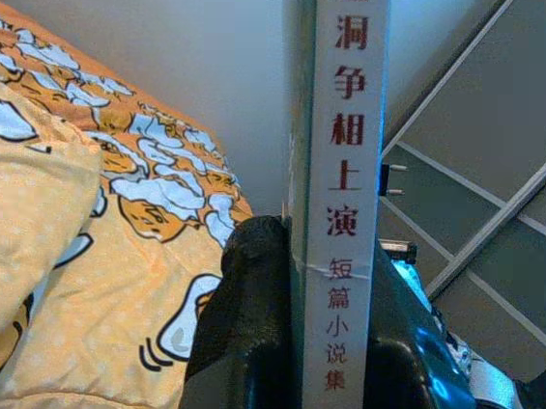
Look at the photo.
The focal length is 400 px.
farther-by the spot at pixel x=166, y=135 vs the spot at pixel x=51, y=365 (millimeters): 750
the spot at pixel x=166, y=135–the spot at pixel x=79, y=342 distance (millimeters): 801
far object the spot at pixel x=263, y=243 vs the spot at pixel x=539, y=162: spot at pixel x=539, y=162
the spot at pixel x=79, y=342 depth from viewpoint (millimeters): 390
est. distance the spot at pixel x=51, y=365 to the spot at pixel x=478, y=231 (millimeters): 1164
point-to-point distance the spot at pixel x=166, y=240–the spot at pixel x=539, y=162 (millimeters): 1058
